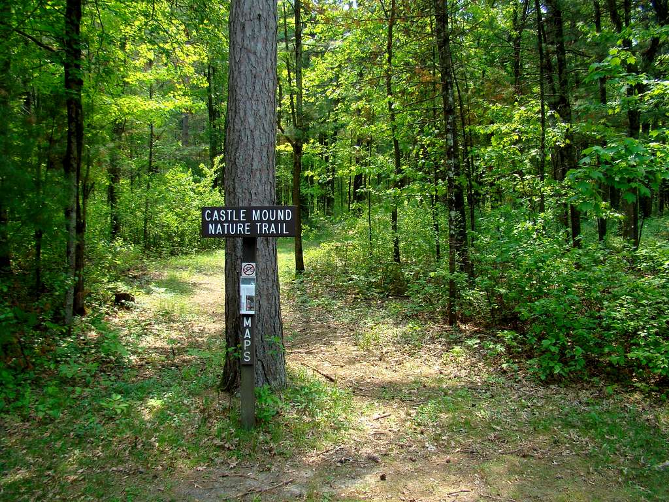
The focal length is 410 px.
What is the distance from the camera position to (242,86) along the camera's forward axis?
481cm

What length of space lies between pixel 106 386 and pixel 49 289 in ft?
10.8

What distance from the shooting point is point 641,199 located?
20.6 meters

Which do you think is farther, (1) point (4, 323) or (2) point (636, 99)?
(2) point (636, 99)

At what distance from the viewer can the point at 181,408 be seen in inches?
192

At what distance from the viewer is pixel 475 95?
1182 cm

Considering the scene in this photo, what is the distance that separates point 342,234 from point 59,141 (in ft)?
30.4

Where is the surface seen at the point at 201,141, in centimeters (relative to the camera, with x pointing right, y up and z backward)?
(-1010, 831, -3147)

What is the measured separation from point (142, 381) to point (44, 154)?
4.39 metres

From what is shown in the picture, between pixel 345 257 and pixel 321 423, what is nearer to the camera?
pixel 321 423

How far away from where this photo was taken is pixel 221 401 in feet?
16.3

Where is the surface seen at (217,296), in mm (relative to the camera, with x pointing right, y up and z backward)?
(-3379, -1316, -12008)

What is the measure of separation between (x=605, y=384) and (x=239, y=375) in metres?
4.86

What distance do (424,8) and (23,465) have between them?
10.2 m

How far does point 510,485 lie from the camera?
365 cm

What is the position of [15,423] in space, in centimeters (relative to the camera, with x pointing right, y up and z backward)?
(-339, -183, -440)

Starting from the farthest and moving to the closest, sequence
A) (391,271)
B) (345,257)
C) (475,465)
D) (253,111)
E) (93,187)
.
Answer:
(345,257), (391,271), (93,187), (253,111), (475,465)

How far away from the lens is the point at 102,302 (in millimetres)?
9234

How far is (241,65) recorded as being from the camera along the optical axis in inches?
189

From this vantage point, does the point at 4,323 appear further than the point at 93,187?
No

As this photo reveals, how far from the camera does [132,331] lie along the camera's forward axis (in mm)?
8125

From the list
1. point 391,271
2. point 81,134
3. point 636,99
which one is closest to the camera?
point 636,99

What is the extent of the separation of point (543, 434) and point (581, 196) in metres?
3.17
